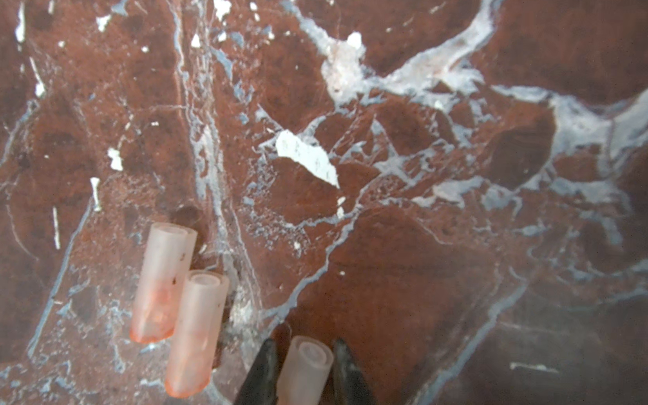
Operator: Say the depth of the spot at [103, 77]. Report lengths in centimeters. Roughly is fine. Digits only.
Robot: 9
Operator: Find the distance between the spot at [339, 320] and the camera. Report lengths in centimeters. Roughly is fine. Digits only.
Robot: 10
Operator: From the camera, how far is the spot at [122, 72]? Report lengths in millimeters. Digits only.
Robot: 94
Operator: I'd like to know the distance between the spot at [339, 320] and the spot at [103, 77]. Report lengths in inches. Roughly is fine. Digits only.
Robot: 5
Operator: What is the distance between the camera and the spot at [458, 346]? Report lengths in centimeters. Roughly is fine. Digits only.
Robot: 10
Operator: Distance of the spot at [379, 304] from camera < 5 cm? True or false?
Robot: False.
